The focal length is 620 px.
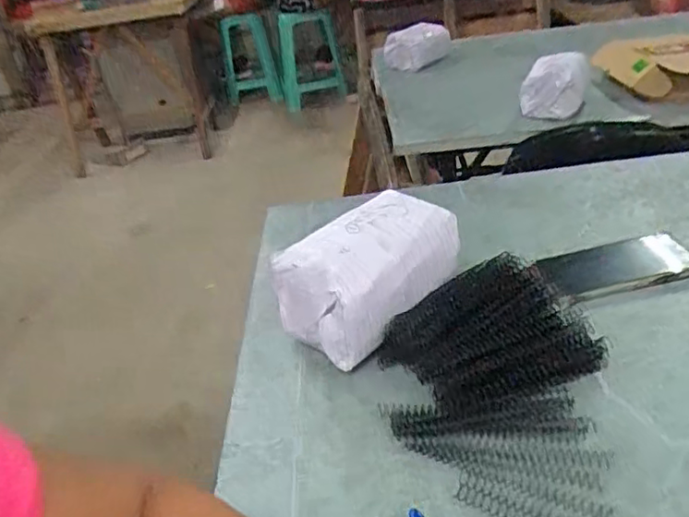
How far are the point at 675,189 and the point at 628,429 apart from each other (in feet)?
1.538

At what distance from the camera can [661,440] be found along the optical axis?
485mm

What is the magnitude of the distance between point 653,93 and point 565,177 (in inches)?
29.92

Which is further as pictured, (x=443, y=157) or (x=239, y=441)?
(x=443, y=157)

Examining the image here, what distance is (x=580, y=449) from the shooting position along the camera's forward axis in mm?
485

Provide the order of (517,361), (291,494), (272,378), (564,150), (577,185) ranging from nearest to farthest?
(291,494) → (517,361) → (272,378) → (577,185) → (564,150)

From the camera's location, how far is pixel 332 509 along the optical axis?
18.73 inches

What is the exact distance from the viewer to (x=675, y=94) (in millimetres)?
1489

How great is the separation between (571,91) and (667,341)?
972 mm

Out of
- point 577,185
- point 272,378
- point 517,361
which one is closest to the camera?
point 517,361

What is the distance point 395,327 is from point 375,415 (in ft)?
0.285

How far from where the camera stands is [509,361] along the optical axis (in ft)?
1.811

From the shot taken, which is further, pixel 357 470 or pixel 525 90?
pixel 525 90

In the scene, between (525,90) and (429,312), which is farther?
(525,90)

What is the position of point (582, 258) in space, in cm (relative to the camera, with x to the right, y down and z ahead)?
(26.9, -0.1, 70.0)

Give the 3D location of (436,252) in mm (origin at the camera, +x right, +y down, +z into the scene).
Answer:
(88, -6, 595)

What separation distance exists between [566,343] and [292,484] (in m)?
0.275

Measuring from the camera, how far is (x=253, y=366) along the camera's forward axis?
646 millimetres

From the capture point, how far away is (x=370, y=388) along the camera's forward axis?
0.575 m

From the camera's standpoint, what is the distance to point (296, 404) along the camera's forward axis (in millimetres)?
588

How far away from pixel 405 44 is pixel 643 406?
5.624 ft

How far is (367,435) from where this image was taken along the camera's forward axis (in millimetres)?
531

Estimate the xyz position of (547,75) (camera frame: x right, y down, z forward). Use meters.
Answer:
(0.479, -0.433, 1.460)
